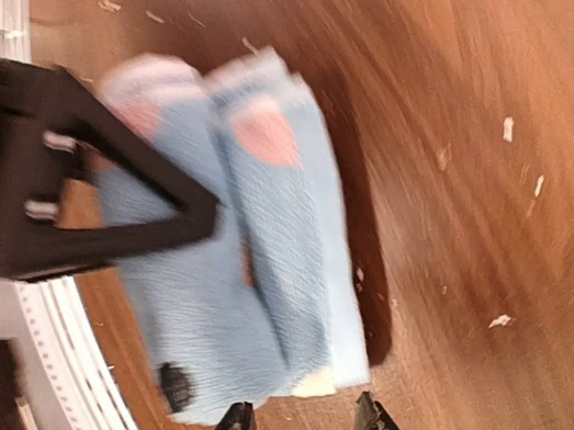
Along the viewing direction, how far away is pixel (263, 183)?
12.8 cm
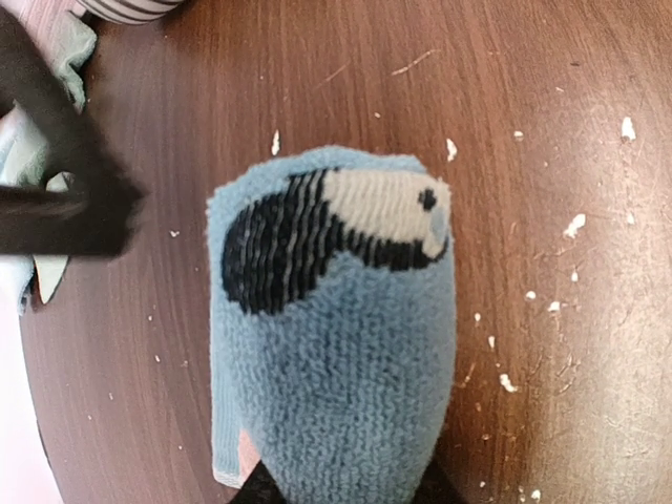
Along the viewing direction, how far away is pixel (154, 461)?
17.3 cm
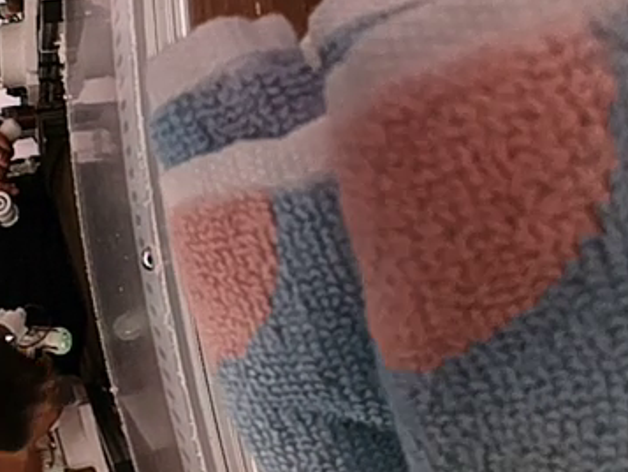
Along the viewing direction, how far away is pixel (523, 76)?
5.0 cm
